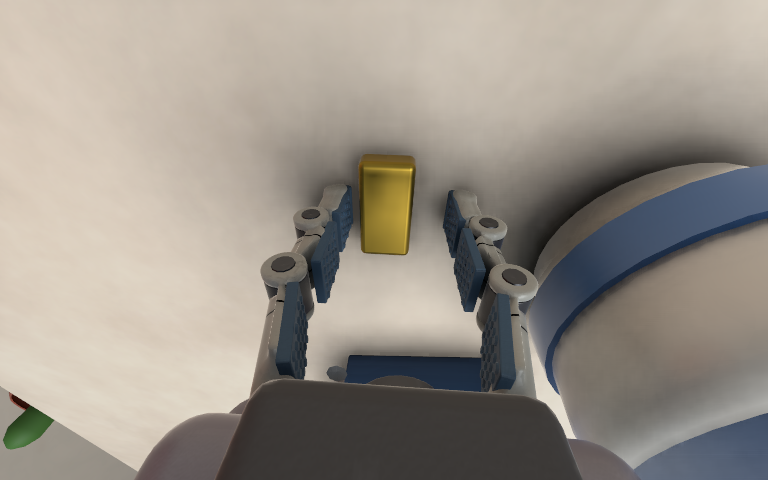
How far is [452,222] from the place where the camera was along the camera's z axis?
13.7 centimetres

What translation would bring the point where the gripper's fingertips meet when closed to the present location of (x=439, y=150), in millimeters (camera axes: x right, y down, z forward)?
(19, -34, -4)

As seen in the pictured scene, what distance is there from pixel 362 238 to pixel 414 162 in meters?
0.05

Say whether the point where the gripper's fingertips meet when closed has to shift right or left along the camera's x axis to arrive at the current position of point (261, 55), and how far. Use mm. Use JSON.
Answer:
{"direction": "left", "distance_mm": 56}

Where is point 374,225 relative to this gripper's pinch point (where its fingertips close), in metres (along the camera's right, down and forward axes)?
(-0.012, 0.000, 0.005)

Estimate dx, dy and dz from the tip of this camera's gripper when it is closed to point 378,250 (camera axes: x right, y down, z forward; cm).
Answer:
(-1.0, 1.3, 1.5)

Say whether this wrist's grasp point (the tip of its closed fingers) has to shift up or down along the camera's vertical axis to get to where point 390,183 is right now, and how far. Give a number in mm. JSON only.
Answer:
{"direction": "up", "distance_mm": 18}

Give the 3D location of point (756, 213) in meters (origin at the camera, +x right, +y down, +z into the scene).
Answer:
(0.108, -0.008, 0.085)

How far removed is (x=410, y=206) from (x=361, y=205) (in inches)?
0.92

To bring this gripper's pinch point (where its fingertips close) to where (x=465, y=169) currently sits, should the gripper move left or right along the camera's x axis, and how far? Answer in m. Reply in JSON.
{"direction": "right", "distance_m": 0.032}

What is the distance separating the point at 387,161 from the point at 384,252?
0.161ft

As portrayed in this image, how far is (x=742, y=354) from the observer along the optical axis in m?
0.07

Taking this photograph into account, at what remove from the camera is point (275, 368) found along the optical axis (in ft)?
0.24

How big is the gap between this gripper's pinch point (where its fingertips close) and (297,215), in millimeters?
47

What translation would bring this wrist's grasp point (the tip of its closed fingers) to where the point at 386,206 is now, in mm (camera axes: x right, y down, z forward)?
(-6, -8, -1)

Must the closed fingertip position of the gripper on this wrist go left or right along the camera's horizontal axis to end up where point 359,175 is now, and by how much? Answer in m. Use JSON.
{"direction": "left", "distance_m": 0.018}

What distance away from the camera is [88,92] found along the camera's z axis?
12.9 cm

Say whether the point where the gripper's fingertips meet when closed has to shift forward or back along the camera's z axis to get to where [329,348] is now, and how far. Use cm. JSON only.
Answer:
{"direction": "forward", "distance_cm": 9.5}

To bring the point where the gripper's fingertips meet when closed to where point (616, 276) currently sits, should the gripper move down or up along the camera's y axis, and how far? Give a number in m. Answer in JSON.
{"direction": "down", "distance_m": 0.020}

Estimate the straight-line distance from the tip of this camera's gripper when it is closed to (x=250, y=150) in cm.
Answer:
8.0
